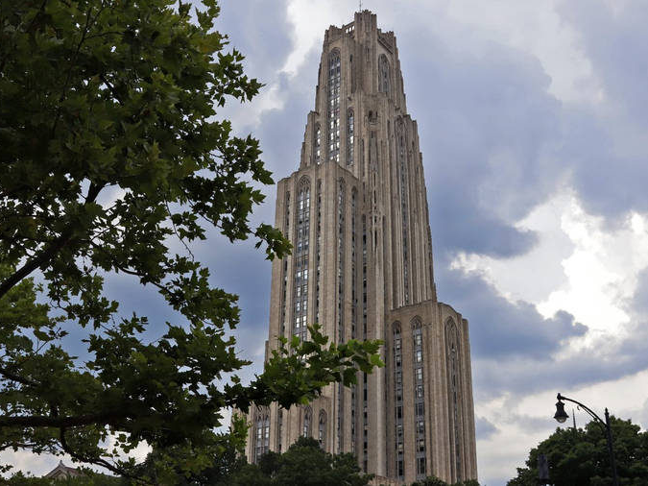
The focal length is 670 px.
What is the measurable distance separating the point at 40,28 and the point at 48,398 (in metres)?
4.94

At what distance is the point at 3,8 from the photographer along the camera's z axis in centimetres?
689

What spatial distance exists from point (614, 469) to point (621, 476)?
2427 cm

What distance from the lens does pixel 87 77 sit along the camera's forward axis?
8086 millimetres

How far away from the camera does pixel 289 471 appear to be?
205 ft

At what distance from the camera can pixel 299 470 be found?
6262 centimetres

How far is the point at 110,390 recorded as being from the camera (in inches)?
330

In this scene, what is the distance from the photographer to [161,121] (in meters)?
9.24

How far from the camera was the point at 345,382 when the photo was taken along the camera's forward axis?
326 inches

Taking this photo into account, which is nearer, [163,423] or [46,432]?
[163,423]

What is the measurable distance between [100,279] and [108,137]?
15.4ft

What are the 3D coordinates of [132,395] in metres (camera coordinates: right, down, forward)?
(-2.44, 1.93, 8.48)

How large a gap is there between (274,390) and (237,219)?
10.4ft

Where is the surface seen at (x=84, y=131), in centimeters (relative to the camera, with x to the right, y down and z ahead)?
(-247, -116, 689)

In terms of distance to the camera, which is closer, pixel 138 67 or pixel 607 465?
pixel 138 67

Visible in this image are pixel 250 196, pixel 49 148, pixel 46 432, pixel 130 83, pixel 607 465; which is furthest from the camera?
pixel 607 465

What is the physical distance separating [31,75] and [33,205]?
2163mm

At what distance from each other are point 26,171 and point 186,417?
11.3 feet

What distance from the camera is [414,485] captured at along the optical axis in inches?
3008

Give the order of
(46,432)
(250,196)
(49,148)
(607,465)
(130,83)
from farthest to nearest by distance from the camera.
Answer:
(607,465) → (46,432) → (250,196) → (130,83) → (49,148)

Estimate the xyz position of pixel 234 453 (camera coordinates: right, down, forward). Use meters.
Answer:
(-8.75, 20.60, 65.47)

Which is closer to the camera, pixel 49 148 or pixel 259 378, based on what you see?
pixel 49 148

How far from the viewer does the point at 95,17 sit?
7909mm
